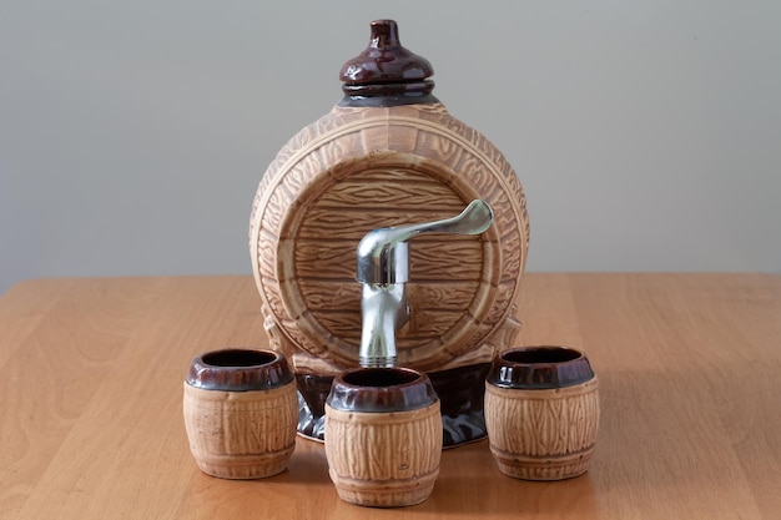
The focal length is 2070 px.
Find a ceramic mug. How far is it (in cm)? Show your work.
Location: (383, 437)
Opposite edges: (378, 368), (387, 506)
Span in the image = sqrt((387 - 378)^2 + (506 - 368)^2) = 138 px
Real span ≈ 7.5 cm
Depth = focal length * real span / span in the image = 2070 * 7.5 / 138 = 112.5 cm
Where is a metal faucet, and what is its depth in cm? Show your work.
Location: (394, 277)
Opposite edges: (359, 362), (475, 200)
Span in the image = sqrt((475 - 359)^2 + (362 - 200)^2) = 199 px
Real span ≈ 11.5 cm
Depth = focal length * real span / span in the image = 2070 * 11.5 / 199 = 119.6 cm
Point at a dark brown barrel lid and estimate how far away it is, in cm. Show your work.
Location: (387, 67)
Opposite edges: (343, 65), (433, 71)
Span in the image = sqrt((433 - 343)^2 + (71 - 65)^2) = 90 px
Real span ≈ 5.4 cm
Depth = focal length * real span / span in the image = 2070 * 5.4 / 90 = 124.2 cm
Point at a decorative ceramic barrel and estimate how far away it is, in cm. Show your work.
Location: (373, 192)
Opposite edges: (373, 24), (455, 443)
Span in the image = sqrt((455 - 373)^2 + (443 - 24)^2) = 427 px
Real span ≈ 25.2 cm
Depth = focal length * real span / span in the image = 2070 * 25.2 / 427 = 122.2 cm
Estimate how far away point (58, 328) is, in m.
1.532
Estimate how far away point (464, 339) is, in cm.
123.1
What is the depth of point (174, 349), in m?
1.470
